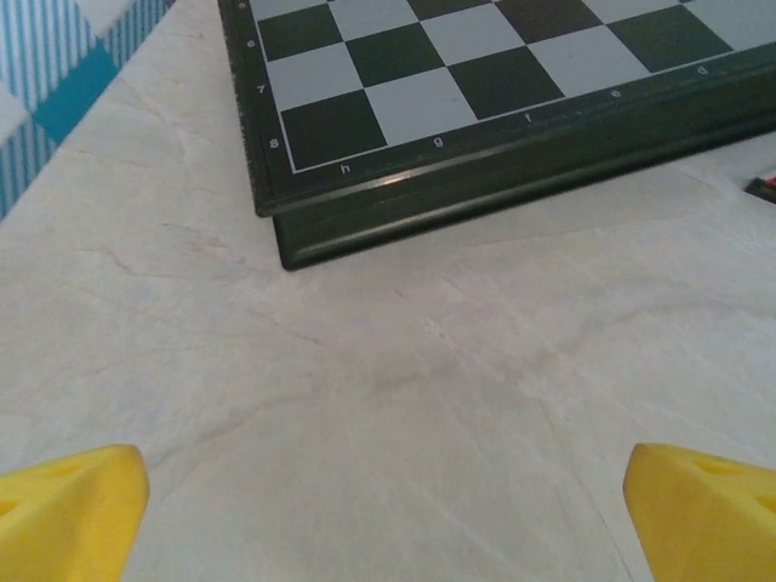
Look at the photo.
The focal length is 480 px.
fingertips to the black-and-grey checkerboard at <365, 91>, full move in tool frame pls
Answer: 0.7cm left, 6.0cm up and 16.6cm forward
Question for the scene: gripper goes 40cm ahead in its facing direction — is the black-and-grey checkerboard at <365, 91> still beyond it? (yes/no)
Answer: no
